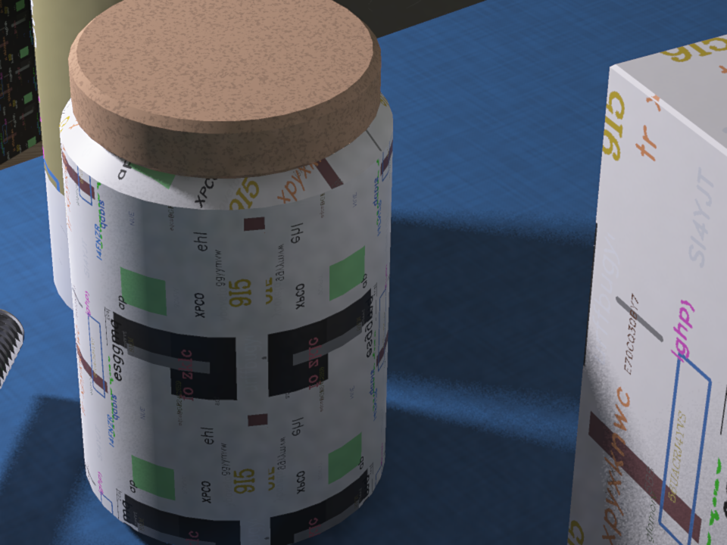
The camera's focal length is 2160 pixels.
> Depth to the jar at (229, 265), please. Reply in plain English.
The jar at (229, 265) lies at roughly 49.3 cm from the camera.
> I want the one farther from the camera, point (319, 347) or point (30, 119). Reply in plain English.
Of point (319, 347) and point (30, 119), the more distant from the viewpoint is point (30, 119).
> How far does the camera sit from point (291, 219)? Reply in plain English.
Seen from the camera, point (291, 219) lies at a depth of 49.0 cm.
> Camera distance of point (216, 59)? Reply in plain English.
Point (216, 59) sits 50.1 cm from the camera.
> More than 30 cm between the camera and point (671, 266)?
yes
